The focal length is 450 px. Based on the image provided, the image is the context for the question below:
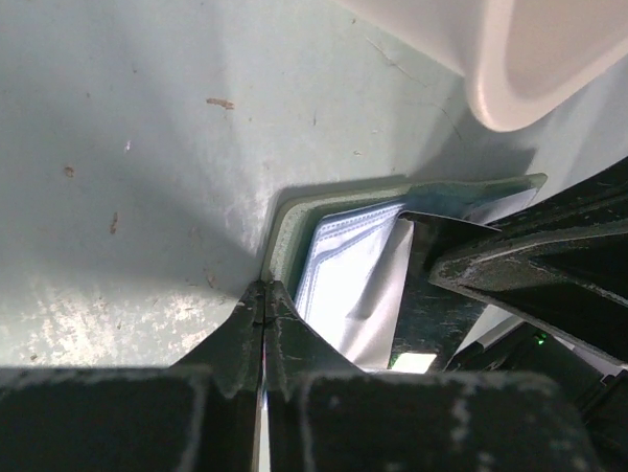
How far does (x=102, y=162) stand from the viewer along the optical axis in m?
0.091

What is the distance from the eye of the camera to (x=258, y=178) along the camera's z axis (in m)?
0.123

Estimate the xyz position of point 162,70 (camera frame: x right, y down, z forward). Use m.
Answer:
(-0.031, -0.034, 0.089)

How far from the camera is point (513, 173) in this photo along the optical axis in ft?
0.741

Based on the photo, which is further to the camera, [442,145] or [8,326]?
[442,145]

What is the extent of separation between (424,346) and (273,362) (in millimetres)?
163

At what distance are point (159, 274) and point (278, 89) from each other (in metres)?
0.058

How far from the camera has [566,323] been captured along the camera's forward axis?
0.182 meters

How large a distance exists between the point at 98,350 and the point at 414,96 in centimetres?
12.2

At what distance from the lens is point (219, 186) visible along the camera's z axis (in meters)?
0.116

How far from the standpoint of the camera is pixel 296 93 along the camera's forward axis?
11.4 cm

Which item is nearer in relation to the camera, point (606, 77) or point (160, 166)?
point (160, 166)

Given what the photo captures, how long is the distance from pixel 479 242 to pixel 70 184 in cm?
14.3

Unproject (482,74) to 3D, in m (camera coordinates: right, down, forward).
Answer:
(0.019, -0.018, 0.052)

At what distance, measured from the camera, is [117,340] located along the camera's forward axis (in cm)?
12.3

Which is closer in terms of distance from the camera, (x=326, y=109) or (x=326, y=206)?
(x=326, y=109)

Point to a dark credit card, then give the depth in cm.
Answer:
(440, 296), 20.3 cm

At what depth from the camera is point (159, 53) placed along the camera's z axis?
8.6 centimetres
